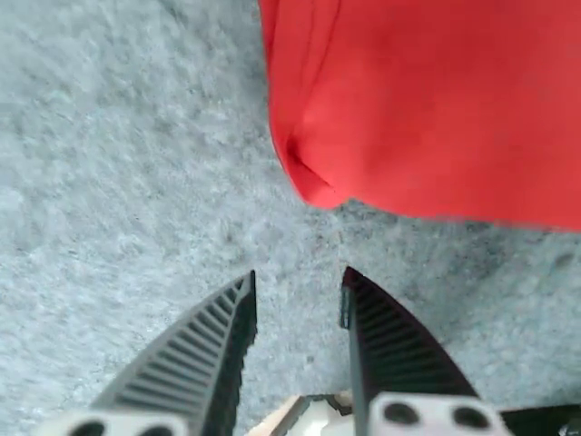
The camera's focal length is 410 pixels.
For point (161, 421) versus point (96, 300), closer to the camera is point (161, 421).
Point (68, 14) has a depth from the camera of 0.137 m.
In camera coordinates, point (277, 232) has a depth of 0.186 m.
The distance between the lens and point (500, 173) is 0.181 m.
